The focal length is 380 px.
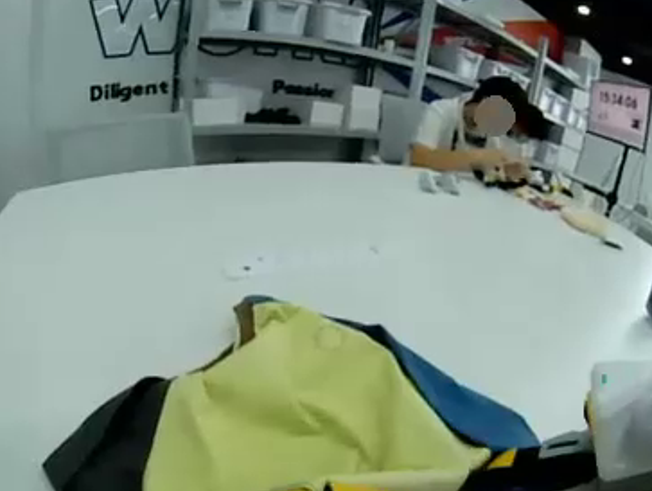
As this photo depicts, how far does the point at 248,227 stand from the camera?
0.665 m

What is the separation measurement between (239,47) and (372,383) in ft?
8.865

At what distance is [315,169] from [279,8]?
4.811 feet

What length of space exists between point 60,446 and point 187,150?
101.5 cm

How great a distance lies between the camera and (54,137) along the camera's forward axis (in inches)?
33.15

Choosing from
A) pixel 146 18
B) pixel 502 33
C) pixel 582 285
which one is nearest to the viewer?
pixel 582 285

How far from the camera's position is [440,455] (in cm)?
25.7

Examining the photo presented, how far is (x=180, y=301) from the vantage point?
43.9 cm

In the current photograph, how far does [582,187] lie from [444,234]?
63.07 inches

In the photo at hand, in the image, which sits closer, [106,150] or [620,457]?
[620,457]

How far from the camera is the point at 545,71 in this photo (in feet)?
11.212

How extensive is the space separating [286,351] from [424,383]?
13.3cm

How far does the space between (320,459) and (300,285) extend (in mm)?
274

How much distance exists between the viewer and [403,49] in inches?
105.51

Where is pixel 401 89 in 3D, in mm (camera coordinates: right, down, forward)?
(671, -1417, 3176)

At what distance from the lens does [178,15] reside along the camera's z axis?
2117 mm

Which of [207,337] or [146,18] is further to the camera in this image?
[146,18]

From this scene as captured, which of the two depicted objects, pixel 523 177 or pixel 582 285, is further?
pixel 523 177

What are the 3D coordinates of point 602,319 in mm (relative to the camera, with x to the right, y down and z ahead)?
(530, 110, 578)

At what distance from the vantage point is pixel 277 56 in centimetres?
261.4

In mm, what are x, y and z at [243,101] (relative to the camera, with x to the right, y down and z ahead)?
(-502, -927, 2265)

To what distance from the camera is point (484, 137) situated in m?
1.513

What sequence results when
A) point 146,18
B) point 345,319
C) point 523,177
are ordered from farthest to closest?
1. point 146,18
2. point 523,177
3. point 345,319
